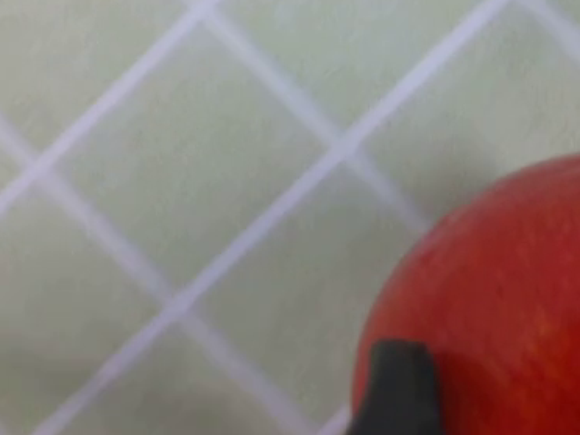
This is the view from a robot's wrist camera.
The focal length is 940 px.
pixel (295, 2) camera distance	0.205 m
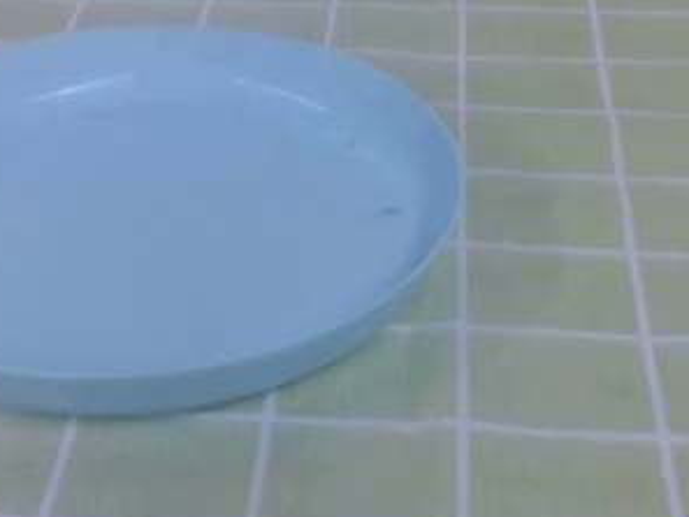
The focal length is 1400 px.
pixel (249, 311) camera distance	0.392 m
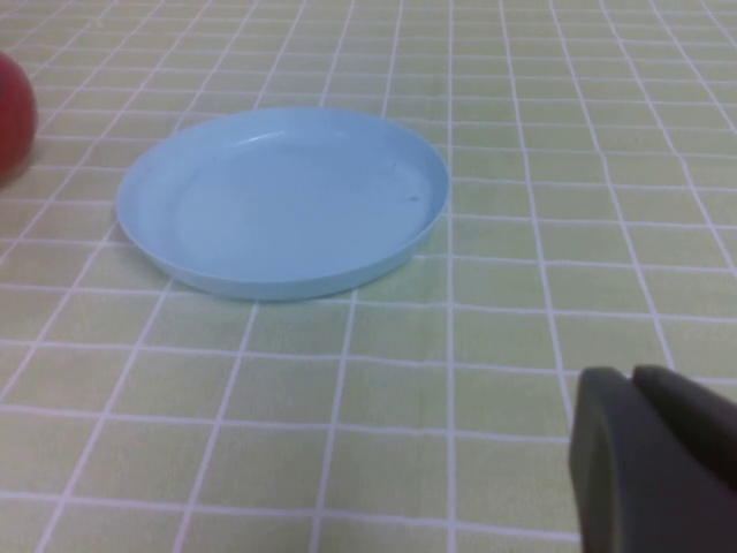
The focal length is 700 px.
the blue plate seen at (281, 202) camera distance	0.429 m
